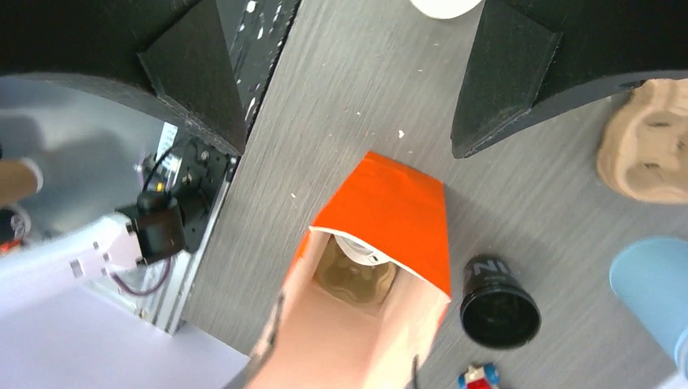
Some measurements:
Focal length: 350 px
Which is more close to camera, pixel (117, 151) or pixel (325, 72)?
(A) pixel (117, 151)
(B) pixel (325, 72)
(B)

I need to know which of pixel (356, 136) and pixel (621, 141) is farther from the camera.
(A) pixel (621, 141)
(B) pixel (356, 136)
(B)

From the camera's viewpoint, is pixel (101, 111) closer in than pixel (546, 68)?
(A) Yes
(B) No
(B)

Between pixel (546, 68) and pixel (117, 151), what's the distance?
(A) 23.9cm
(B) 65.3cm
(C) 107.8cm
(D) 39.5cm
(B)

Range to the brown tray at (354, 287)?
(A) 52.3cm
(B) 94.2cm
(A)

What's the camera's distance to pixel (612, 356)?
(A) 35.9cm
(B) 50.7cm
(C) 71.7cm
(B)

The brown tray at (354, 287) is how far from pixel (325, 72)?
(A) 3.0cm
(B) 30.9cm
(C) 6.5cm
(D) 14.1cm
(B)

